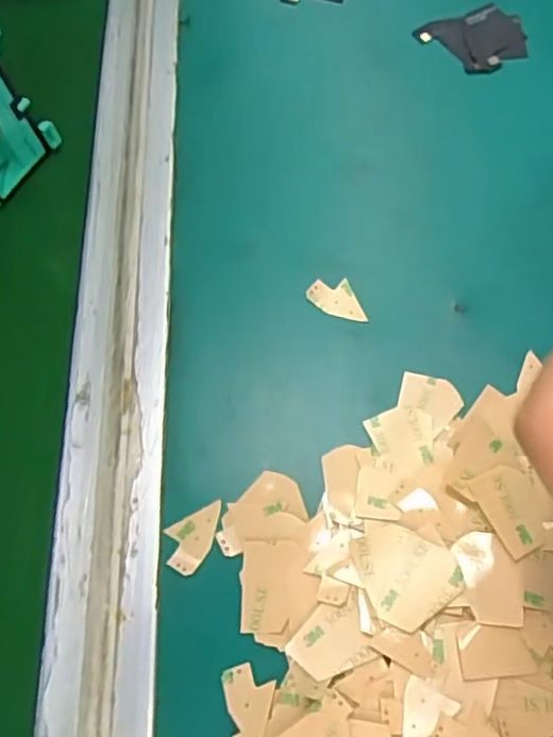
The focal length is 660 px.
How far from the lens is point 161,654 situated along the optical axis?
0.741 feet

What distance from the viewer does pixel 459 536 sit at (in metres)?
0.219

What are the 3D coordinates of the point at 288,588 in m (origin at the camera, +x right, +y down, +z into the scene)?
(0.004, 0.074, 0.223)

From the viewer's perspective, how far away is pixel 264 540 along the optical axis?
232 mm

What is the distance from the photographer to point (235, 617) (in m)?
0.225

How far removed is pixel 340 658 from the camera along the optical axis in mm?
207

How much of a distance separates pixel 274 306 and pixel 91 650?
141 mm

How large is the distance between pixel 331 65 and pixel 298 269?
119 millimetres

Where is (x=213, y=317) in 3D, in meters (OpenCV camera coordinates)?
(-0.025, -0.021, 0.273)

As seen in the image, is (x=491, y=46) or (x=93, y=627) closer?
(x=93, y=627)

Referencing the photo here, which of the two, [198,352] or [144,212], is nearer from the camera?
[198,352]

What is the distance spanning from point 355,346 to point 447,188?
9.3 cm

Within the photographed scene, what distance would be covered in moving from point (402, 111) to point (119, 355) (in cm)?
17.4

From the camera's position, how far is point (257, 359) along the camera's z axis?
0.866ft

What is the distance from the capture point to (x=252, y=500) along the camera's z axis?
0.783 ft

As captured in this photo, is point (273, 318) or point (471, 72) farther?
point (471, 72)

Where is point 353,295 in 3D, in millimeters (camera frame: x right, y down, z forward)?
(32, -30, 270)

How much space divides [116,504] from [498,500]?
135mm

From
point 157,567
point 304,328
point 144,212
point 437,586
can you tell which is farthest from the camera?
point 144,212

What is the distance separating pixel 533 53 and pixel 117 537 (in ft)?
0.942

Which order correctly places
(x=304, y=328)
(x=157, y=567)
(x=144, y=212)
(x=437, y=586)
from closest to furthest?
1. (x=437, y=586)
2. (x=157, y=567)
3. (x=304, y=328)
4. (x=144, y=212)

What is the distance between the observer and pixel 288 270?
11.05 inches

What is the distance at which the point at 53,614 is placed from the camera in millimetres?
237
